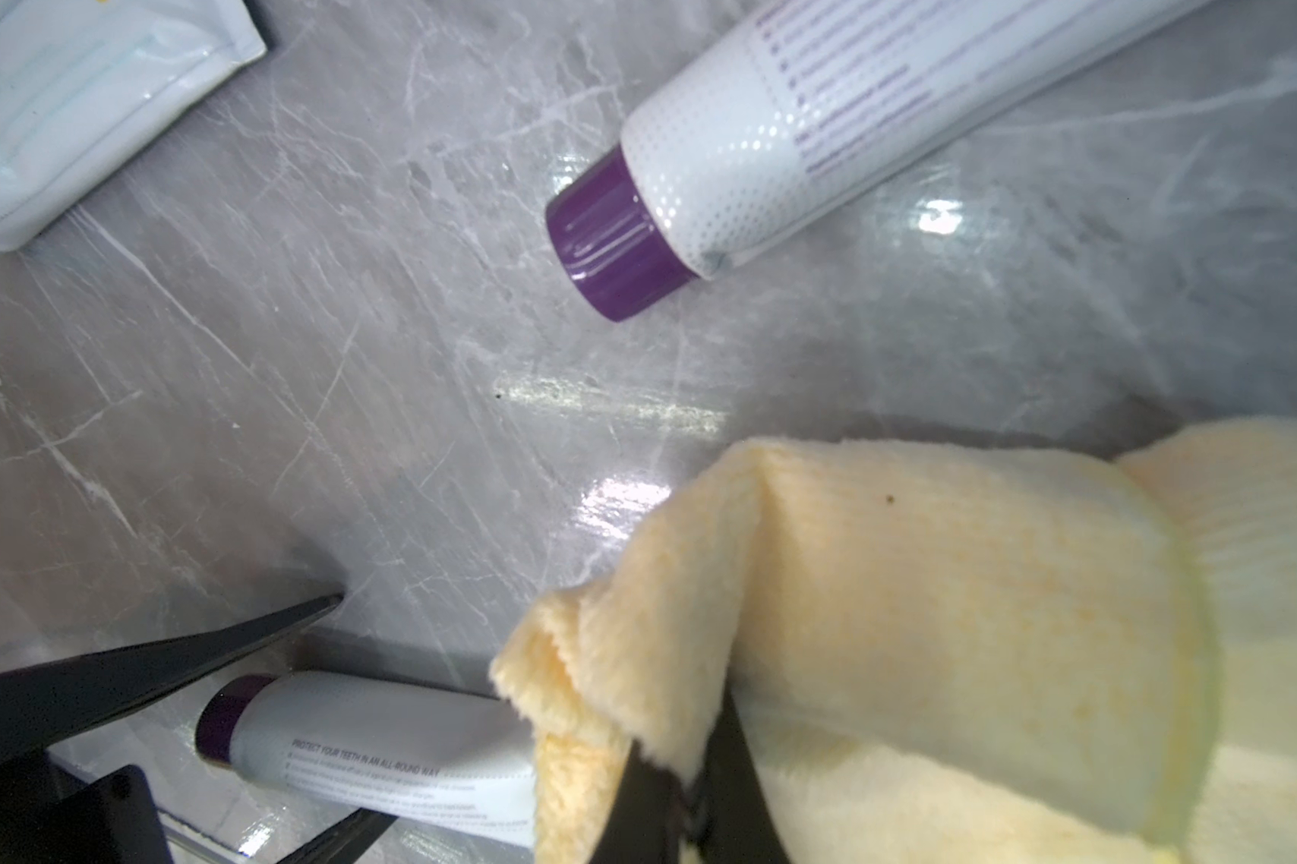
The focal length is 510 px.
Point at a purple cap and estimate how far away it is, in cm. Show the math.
Pixel: (622, 264)
Opposite edges: (564, 267), (649, 216)
Span in pixels = √((649 − 564)² + (267 − 216)²) = 99 px
Real span ≈ 1.8 cm
Distance from the camera = focal length × real span / span in pixels = 510 × 1.8 / 99 = 9.3 cm
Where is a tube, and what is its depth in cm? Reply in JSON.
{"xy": [424, 755], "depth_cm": 15.1}
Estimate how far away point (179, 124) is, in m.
0.151
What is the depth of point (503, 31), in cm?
11.7
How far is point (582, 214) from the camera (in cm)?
9.0
